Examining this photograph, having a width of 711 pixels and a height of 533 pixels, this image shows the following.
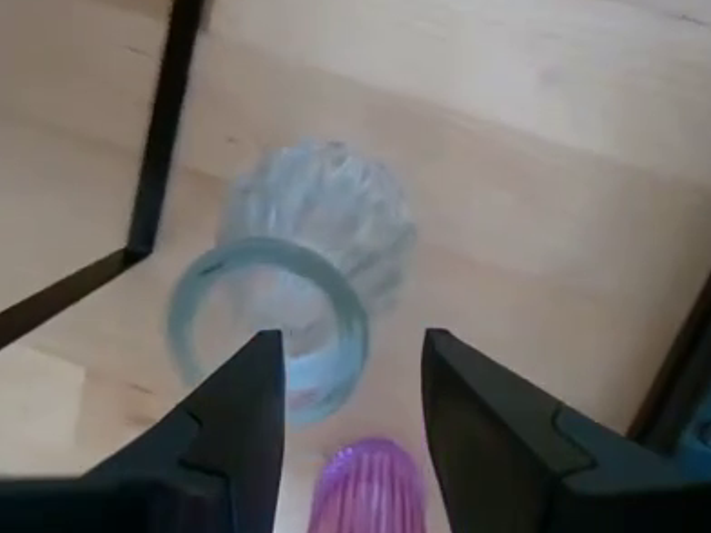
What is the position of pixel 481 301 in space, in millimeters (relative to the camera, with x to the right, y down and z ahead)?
(46, 13, 221)

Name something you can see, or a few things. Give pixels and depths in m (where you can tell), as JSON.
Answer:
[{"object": "clear ribbed vase", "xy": [296, 283]}, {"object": "pink vase", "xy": [360, 508], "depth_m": 0.199}]

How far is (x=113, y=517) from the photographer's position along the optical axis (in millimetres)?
33

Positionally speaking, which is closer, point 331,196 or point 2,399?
point 331,196

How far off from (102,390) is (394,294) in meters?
0.131

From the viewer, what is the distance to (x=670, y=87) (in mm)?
198

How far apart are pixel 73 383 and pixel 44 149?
0.100 metres

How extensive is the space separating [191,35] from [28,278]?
0.120 m

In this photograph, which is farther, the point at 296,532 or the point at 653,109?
the point at 296,532

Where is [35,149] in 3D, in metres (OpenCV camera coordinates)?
(-0.124, -0.045, 0.214)

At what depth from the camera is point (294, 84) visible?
0.666 feet

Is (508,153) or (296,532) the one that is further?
(296,532)

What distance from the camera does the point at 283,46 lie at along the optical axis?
0.655 ft

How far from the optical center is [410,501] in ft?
0.698

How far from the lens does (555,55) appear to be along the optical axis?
7.76 inches

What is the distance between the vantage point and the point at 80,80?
0.206 metres

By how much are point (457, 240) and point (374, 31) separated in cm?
7.8

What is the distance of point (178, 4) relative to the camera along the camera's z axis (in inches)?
7.78
